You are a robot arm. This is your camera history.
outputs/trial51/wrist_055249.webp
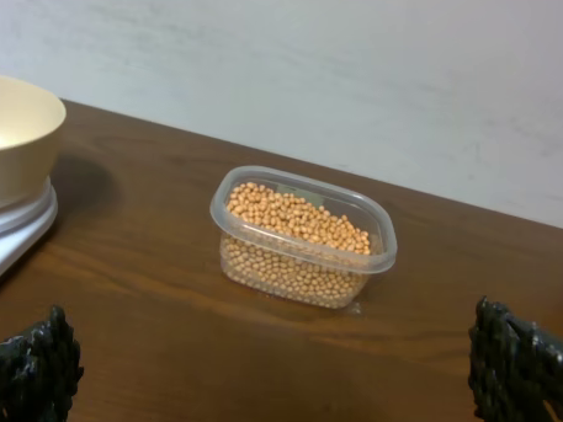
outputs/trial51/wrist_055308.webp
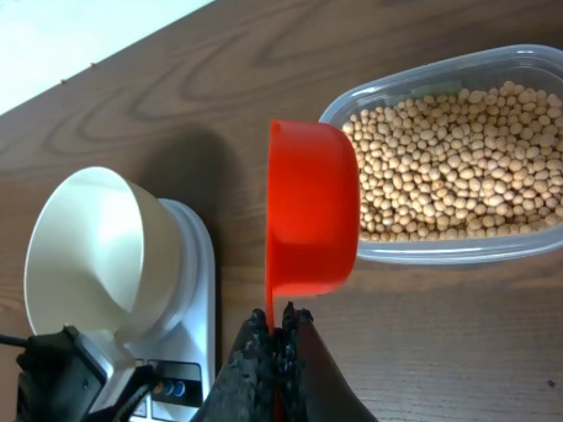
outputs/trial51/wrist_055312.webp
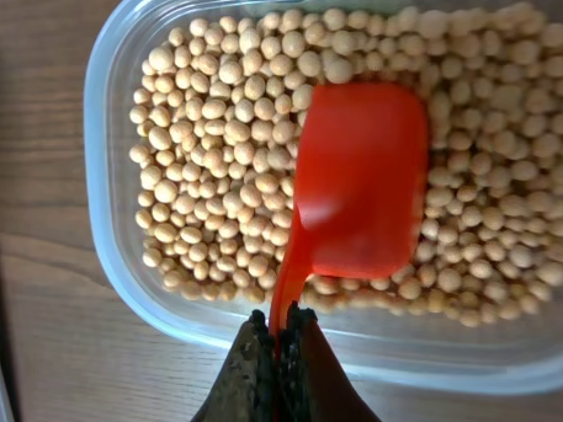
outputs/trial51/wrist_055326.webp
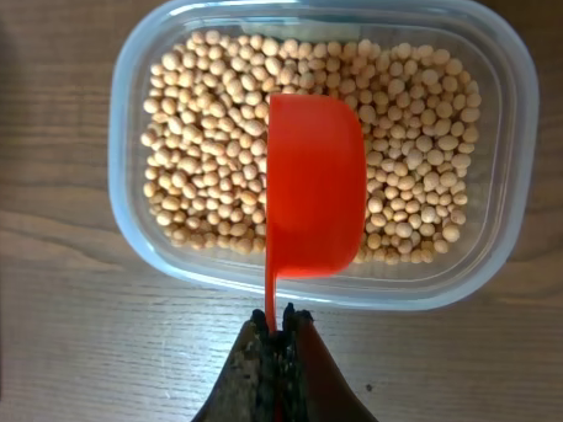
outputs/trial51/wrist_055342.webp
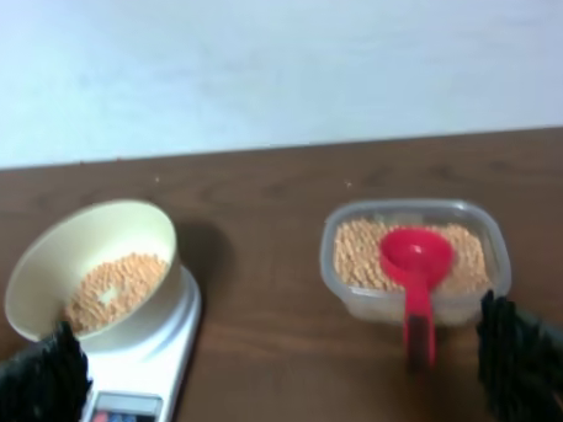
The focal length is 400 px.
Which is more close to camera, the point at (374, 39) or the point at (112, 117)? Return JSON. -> {"answer": "point at (374, 39)"}
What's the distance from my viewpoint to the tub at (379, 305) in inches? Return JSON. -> {"answer_in": 13.8}
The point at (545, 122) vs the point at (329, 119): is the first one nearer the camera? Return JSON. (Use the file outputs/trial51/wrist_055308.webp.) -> {"answer": true}
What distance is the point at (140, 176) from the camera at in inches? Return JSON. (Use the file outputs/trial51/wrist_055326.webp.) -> {"answer_in": 6.7}
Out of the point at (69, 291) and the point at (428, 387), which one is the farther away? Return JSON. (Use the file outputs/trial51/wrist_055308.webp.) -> {"answer": "point at (69, 291)"}
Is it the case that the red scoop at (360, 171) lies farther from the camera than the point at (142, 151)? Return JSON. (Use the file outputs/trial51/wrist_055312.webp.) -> {"answer": false}
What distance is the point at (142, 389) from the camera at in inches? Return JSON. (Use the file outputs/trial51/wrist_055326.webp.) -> {"answer_in": 10.2}
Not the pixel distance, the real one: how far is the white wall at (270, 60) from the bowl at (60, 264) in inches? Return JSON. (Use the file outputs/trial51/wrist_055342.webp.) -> {"answer_in": 14.4}
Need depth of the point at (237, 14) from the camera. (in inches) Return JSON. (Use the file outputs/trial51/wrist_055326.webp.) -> {"answer_in": 6.1}
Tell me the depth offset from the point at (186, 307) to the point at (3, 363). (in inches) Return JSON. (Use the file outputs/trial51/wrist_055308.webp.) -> {"answer_in": 7.2}
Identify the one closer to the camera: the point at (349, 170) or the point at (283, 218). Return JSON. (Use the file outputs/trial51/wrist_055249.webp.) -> {"answer": "point at (283, 218)"}
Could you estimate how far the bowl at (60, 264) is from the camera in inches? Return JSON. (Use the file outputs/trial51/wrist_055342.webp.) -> {"answer_in": 16.6}
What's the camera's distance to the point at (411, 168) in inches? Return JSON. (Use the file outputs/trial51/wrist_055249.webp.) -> {"answer_in": 24.7}
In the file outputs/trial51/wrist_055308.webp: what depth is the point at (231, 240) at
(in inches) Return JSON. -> {"answer_in": 15.3}
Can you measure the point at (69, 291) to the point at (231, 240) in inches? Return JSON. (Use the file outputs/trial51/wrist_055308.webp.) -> {"answer_in": 6.8}
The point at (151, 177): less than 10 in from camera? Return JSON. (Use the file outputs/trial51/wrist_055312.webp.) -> {"answer": true}
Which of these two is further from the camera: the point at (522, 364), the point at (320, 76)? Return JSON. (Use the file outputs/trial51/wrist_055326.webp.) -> {"answer": "point at (522, 364)"}
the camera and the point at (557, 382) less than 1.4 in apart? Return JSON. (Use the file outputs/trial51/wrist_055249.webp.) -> {"answer": false}
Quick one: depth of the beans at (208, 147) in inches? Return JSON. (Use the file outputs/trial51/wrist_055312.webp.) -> {"answer_in": 5.1}
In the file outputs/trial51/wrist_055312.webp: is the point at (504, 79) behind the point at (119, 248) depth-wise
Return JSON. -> {"answer": false}
